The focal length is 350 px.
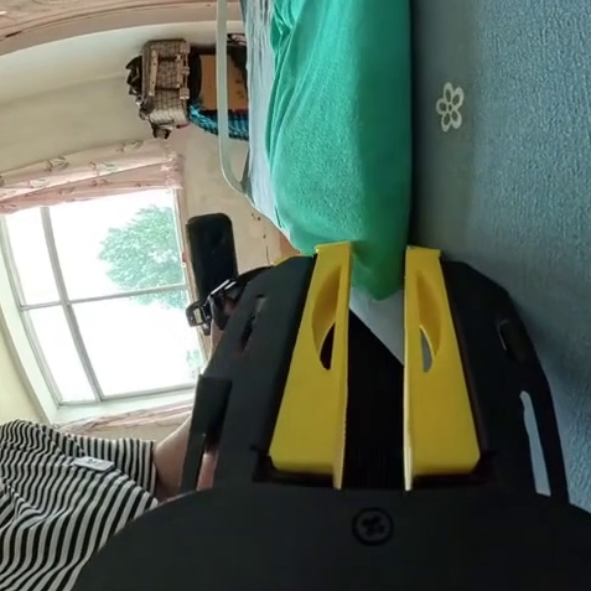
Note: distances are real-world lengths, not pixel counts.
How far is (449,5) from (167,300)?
4026mm

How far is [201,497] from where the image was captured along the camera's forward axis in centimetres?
5.5

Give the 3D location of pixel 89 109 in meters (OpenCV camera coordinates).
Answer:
(-2.050, -1.653, 2.775)

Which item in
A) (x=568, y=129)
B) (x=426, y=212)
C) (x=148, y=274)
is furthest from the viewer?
(x=148, y=274)

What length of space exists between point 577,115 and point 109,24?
261.3 cm

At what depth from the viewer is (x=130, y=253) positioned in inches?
140.95

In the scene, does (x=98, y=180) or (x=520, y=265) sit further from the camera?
(x=98, y=180)

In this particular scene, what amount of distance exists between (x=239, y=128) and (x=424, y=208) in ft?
9.39

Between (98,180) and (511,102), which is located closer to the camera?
(511,102)

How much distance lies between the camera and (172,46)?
6.580 ft

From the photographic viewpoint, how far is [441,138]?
5.05 inches

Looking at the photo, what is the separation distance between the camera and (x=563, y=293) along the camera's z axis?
8.1cm

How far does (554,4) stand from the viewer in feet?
0.19

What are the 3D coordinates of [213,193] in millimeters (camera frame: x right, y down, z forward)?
(-828, -972, 3327)

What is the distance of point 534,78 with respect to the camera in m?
0.07

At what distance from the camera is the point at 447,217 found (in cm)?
13.5

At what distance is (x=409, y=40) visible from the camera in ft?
0.42

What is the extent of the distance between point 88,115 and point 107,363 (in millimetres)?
2734

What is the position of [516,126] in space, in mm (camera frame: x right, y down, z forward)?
(68, -54, 86)

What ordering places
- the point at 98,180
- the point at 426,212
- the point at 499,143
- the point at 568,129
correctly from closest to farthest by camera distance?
the point at 568,129 < the point at 499,143 < the point at 426,212 < the point at 98,180

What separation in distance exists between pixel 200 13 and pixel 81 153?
1.89 metres

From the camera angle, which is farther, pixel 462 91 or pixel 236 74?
pixel 236 74

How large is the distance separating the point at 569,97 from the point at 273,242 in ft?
11.49
